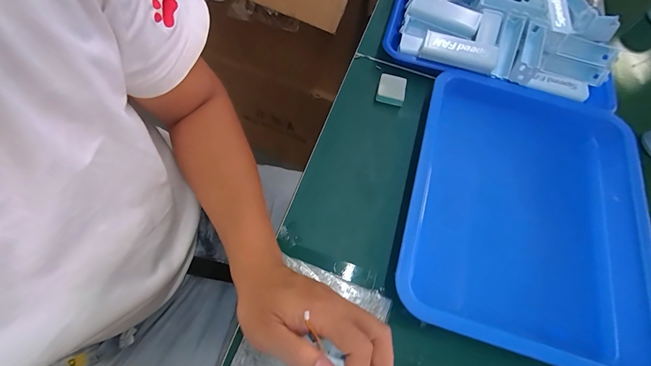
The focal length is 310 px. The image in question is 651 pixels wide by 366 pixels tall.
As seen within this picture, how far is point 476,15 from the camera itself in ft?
1.527

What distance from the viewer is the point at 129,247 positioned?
0.315 m

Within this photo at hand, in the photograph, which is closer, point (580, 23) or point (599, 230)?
point (599, 230)

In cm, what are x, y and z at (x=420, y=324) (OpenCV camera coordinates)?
(9.6, 14.4, 32.1)

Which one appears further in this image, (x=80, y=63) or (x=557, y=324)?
(x=557, y=324)

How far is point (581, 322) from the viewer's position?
1.262 ft

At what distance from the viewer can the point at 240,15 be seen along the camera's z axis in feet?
1.874

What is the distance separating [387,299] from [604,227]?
11.67 inches

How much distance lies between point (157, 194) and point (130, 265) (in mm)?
75

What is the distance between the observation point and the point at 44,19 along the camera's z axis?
0.181 m

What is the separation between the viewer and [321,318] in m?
0.238

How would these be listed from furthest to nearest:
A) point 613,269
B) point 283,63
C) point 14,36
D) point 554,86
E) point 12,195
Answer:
point 283,63, point 554,86, point 613,269, point 12,195, point 14,36

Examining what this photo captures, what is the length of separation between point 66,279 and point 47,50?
18.7cm

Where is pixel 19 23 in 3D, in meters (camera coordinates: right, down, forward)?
(-0.167, -0.087, 0.172)

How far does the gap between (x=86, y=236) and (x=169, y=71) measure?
0.535 ft

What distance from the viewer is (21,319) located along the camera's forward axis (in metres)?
0.238

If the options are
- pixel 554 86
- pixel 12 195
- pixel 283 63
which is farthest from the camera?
pixel 283 63

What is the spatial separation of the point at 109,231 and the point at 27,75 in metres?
0.154

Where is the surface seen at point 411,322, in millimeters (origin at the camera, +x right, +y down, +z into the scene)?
(88, 143, 321)

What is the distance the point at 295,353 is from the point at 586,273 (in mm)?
390

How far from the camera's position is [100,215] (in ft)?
0.899

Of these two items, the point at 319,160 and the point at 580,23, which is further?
the point at 580,23

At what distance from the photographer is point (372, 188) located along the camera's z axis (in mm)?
395
